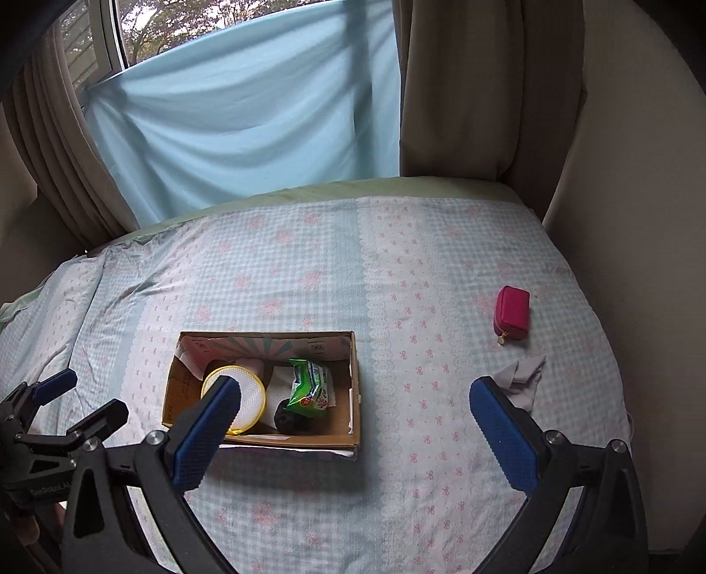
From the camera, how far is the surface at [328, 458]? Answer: approx. 385 mm
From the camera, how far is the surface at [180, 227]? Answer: approx. 754 mm
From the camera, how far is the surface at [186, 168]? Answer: approx. 876 mm
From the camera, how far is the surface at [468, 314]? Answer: approx. 509 mm
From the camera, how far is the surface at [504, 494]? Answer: approx. 307 mm
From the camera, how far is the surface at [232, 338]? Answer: approx. 422 mm
